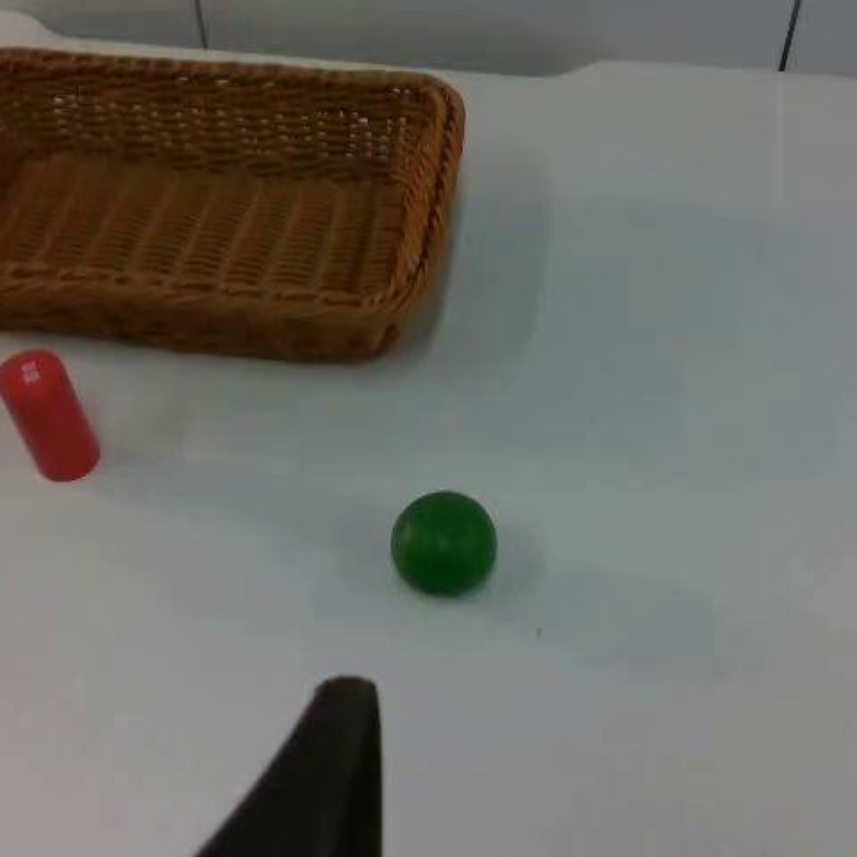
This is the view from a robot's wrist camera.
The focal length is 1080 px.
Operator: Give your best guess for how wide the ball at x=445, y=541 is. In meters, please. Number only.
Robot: 0.04
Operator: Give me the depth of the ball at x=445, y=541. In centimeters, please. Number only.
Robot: 44
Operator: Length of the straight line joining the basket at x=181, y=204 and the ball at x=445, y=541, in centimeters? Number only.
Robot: 30
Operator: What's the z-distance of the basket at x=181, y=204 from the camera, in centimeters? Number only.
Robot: 63
